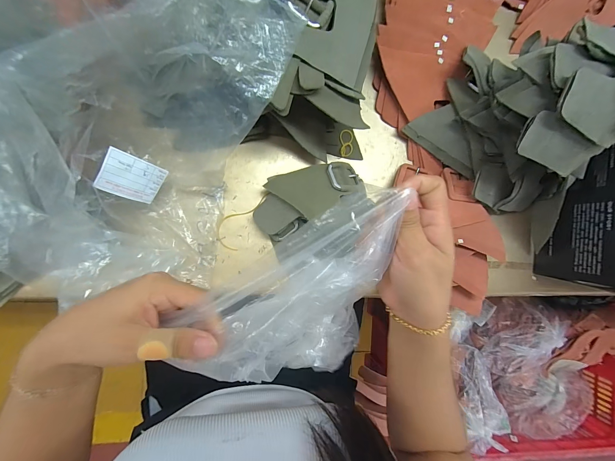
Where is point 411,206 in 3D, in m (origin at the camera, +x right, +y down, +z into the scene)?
(0.082, -0.018, 0.218)

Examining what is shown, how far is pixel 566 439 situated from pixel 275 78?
0.994m

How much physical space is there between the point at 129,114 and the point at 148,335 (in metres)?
0.232

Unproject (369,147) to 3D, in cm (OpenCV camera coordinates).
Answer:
(9.0, -12.0, 40.2)

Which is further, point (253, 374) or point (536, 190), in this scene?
point (536, 190)

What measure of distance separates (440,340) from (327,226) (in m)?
0.152

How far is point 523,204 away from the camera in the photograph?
0.414 meters

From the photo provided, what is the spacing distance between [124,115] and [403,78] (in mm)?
345

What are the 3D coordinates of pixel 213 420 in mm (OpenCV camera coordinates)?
(-81, 163, 238)

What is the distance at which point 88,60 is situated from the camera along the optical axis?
230mm

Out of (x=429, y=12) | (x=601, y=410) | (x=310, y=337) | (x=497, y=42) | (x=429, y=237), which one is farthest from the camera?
(x=601, y=410)

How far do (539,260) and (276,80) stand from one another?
1.501 ft

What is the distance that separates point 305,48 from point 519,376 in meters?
0.841

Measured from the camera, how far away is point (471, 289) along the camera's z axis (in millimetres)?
400

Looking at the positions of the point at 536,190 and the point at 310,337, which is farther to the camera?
the point at 536,190

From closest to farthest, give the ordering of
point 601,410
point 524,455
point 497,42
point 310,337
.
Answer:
1. point 310,337
2. point 497,42
3. point 524,455
4. point 601,410

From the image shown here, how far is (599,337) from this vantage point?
0.639 m

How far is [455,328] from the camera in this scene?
0.582m

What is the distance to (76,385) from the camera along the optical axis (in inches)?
8.76

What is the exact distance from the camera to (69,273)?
268 millimetres

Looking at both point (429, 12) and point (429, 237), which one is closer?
point (429, 237)

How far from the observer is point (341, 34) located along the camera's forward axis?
0.292 metres

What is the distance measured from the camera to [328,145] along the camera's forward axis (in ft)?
1.245
